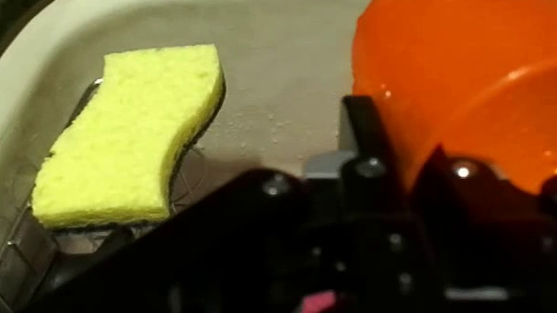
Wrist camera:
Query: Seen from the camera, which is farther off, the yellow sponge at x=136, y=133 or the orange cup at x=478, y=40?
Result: The yellow sponge
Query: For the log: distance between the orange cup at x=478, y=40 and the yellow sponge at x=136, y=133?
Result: 225 millimetres
